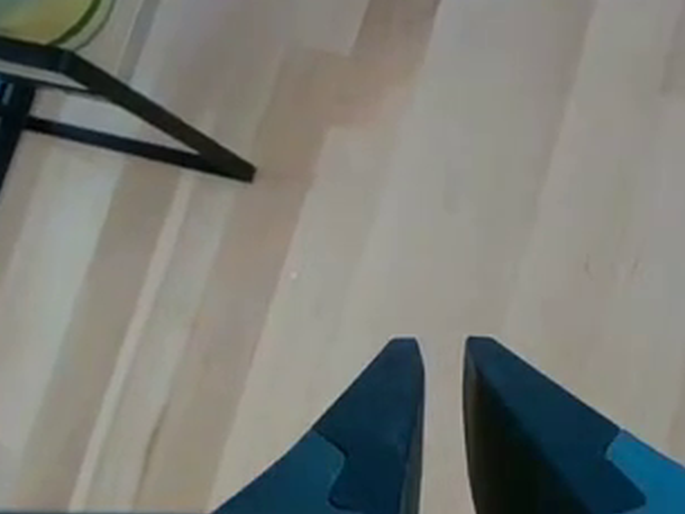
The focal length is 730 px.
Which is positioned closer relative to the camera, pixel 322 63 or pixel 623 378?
pixel 623 378

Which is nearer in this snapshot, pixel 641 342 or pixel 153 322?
pixel 641 342

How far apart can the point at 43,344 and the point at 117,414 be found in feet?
0.258

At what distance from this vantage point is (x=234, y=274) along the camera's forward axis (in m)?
0.466

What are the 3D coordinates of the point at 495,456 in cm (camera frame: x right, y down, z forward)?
(1.8, 2.3, 8.4)

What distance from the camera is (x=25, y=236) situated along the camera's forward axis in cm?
52.9

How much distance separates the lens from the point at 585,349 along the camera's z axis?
0.386 meters

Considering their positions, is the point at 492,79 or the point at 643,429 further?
the point at 492,79

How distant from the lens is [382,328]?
42.7cm

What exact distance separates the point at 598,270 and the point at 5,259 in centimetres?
40.7

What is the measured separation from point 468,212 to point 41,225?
1.006ft

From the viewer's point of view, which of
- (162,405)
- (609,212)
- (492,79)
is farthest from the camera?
(162,405)

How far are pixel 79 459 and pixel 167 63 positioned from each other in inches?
10.81

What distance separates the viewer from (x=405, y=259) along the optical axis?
43.0 cm

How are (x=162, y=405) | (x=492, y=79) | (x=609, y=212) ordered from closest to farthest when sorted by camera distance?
(x=609, y=212) < (x=492, y=79) < (x=162, y=405)

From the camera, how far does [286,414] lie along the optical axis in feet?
1.434

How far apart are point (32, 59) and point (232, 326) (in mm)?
204

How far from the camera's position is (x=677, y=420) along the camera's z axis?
0.365m

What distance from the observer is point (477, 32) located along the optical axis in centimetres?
44.2

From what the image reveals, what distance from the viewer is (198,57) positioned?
0.508 m

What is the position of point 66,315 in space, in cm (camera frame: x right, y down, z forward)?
(-18.9, 4.0, 50.5)

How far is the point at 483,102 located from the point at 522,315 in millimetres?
130

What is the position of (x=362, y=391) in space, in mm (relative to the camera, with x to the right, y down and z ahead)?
(2, 16, 85)
